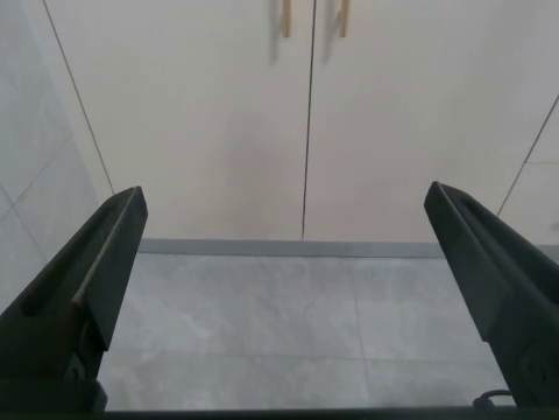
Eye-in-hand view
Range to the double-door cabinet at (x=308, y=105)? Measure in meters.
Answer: 0.665 meters
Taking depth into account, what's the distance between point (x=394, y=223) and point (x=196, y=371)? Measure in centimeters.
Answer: 53.8 centimeters
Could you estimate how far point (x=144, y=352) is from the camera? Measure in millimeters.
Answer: 823 millimeters
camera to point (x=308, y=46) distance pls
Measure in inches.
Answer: 23.5 inches
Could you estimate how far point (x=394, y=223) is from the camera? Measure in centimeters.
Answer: 86.1 centimeters
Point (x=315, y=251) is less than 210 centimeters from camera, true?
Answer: Yes
